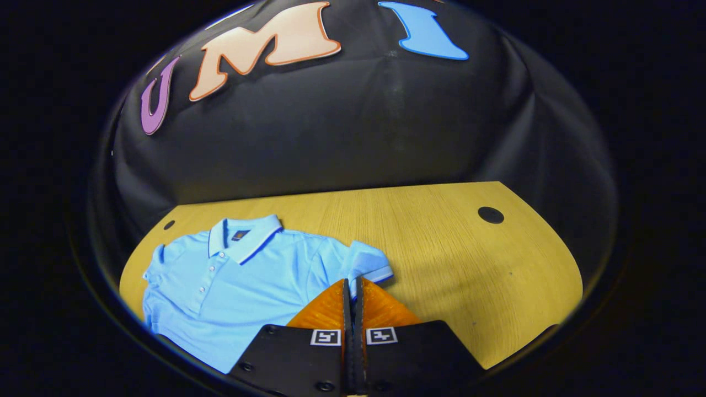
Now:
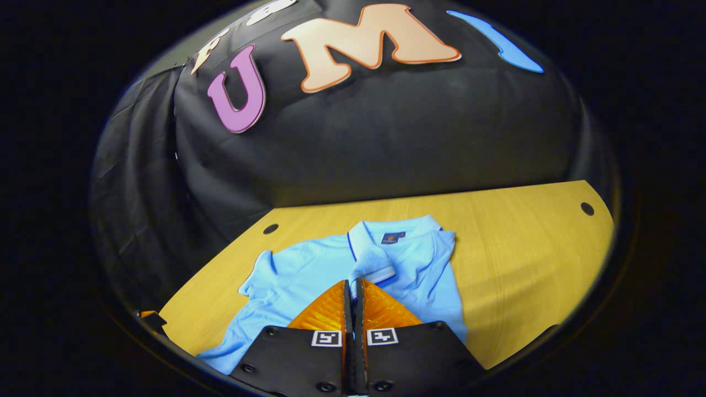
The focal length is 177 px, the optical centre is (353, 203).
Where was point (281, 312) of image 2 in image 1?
[163, 293]
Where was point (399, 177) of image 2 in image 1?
[258, 177]
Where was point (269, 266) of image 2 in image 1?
[159, 256]
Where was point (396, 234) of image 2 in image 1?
[244, 231]
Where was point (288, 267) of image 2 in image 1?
[170, 258]
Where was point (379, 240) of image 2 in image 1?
[231, 237]
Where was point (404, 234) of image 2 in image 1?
[248, 232]
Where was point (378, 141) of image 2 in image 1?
[238, 143]
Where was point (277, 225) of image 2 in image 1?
[174, 221]
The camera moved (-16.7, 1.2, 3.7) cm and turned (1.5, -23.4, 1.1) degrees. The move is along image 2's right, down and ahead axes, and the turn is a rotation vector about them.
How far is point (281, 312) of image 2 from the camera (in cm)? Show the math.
Match in image 1: (163, 293)
Lens distortion: too large to triangulate
Depth by eye ≈ 20.1 cm
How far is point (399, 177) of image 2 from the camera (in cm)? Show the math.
Match in image 1: (258, 177)
Lens distortion: too large to triangulate
Depth by eye ≈ 40.0 cm
